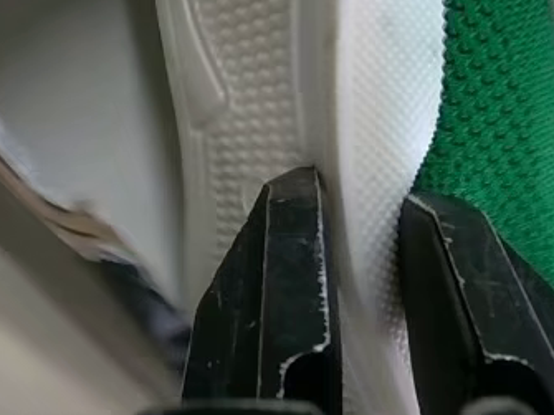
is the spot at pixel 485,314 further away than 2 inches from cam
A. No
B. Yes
B.
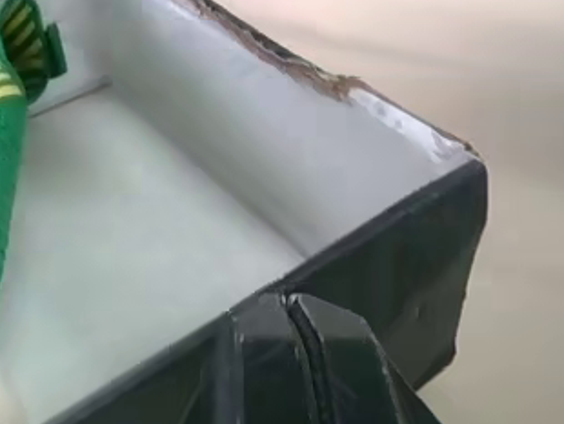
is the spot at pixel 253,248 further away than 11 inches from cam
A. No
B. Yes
A.
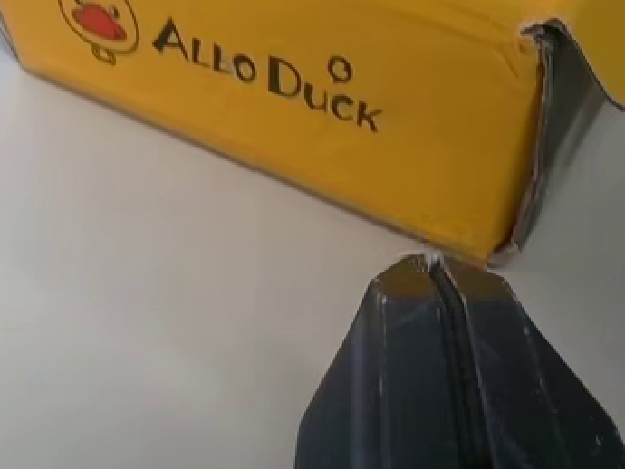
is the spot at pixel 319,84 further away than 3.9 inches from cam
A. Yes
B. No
A.
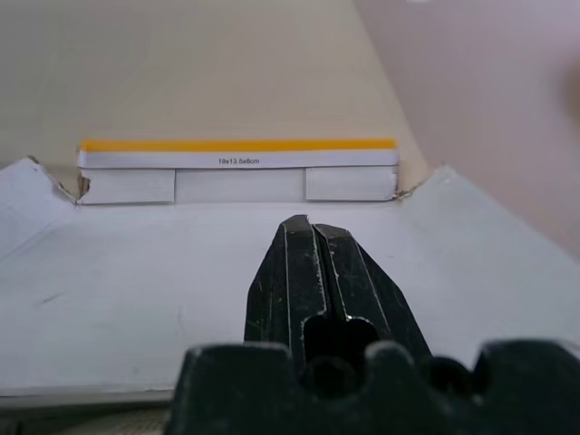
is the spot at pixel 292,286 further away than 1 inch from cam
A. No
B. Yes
B.
